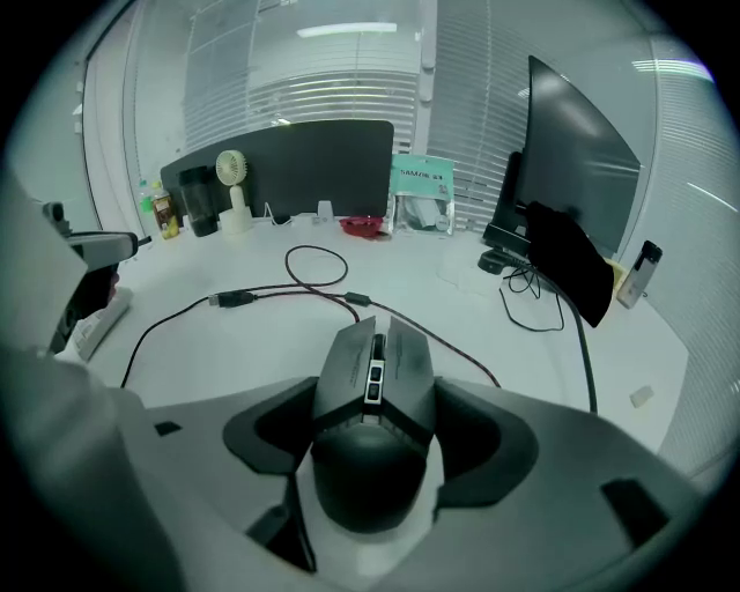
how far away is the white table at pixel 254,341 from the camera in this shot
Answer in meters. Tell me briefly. 0.14 m or so.
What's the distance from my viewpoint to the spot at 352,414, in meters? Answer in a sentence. It's roughly 0.08 m from the lens.
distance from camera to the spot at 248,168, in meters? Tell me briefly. Around 0.34 m.
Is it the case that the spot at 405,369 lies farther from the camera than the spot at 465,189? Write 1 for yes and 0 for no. 0
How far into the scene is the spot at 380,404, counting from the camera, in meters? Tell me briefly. Close to 0.09 m.
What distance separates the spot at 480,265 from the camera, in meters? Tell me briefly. Approximately 0.22 m.
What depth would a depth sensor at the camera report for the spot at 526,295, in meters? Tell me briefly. Roughly 0.22 m from the viewpoint.
